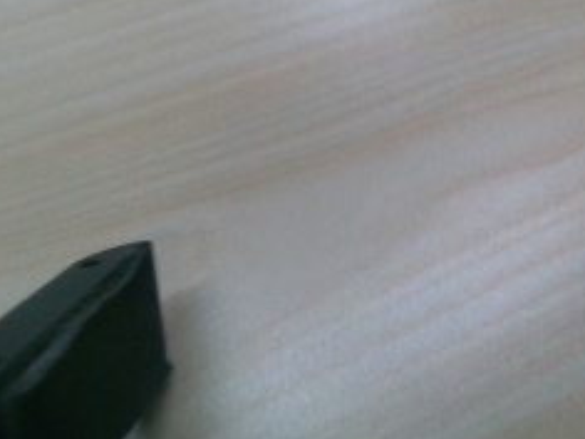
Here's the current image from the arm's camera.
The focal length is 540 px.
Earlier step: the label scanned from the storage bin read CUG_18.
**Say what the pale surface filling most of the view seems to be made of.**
It seems to be made of wood or a wood-look laminate.

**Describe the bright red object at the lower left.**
It's black, not red.

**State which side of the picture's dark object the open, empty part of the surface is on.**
The empty part of the surface is to the right of the dark object.

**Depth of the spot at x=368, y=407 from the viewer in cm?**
9.3

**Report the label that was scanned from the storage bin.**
CUG_18

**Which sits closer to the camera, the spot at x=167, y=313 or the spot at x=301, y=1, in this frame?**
spot at x=167, y=313

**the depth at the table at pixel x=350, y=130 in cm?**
12.1

